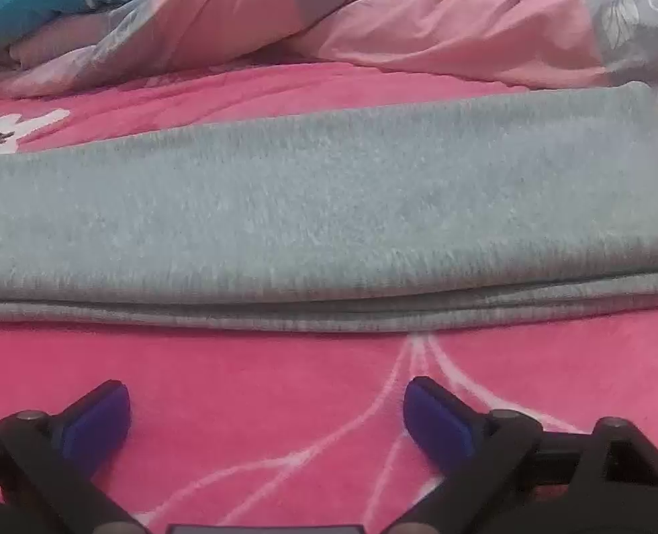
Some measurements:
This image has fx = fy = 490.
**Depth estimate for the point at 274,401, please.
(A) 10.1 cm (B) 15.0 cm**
B

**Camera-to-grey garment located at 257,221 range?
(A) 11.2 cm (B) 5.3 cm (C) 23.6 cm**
C

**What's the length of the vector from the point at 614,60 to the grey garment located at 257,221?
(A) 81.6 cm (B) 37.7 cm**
B

